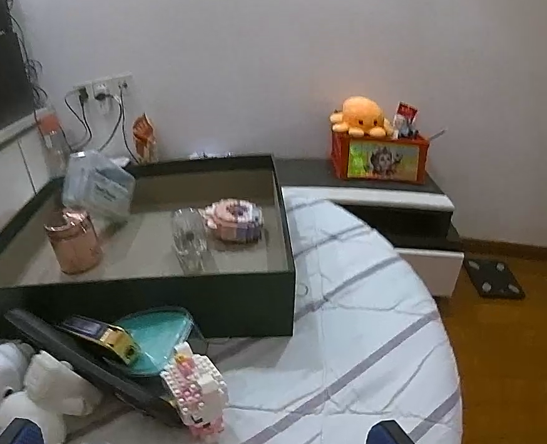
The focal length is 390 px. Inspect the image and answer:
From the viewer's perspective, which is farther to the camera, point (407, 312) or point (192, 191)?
point (192, 191)

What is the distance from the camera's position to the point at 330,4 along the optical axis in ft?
4.095

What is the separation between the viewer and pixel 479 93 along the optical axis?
137.5cm

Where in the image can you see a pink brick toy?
[200,390]

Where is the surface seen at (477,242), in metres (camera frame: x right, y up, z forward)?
(0.980, -0.043, 1.666)

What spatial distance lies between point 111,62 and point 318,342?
143.2 centimetres

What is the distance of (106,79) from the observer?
1353 millimetres

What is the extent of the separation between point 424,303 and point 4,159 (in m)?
1.315

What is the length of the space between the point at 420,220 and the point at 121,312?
1.158m

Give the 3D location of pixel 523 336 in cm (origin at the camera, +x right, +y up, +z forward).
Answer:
(98.6, -35.6, 121.7)

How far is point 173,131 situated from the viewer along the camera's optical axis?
1471mm

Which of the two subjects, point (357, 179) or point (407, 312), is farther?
point (357, 179)

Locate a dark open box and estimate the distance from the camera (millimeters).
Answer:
(128,302), 245 millimeters

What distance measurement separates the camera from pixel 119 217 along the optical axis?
0.403 meters

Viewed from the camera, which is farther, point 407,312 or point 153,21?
point 153,21

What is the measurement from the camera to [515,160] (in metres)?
1.492

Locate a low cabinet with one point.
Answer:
[397,199]

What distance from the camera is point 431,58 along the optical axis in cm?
132.9

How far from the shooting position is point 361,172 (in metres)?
1.320

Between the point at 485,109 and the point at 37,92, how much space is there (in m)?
1.831
